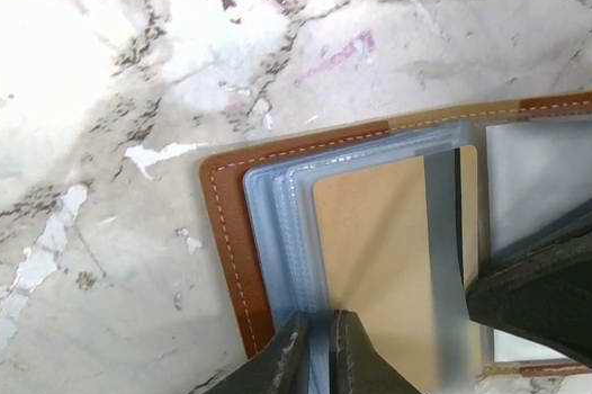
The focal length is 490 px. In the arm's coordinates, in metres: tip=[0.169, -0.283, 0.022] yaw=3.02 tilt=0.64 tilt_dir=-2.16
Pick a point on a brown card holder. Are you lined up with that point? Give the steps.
Brown card holder: at (225, 167)
Going straight down, the gripper lands at: (322, 318)
Offset right in the image: about -0.026 m
Offset up in the image: about 0.047 m
Image right, in the arm's axes = (cos(yaw), sin(yaw)) = (cos(3.02), sin(3.02)) = (-0.993, 0.121)
Image up, in the arm's axes = (-sin(yaw), cos(yaw)) = (-0.121, -0.993)
Move = offset right * image right + offset up * image up = -0.026 * (-0.993, 0.121) + 0.047 * (-0.121, -0.993) = (0.020, -0.050) m
Goal = tip + move = (0.169, -0.283) + (0.020, -0.050) = (0.189, -0.333) m
Length of the move = sqrt(0.020^2 + (-0.050)^2) = 0.054 m
Lined up (within 0.02 m)? 0.054 >= 0.02, so no
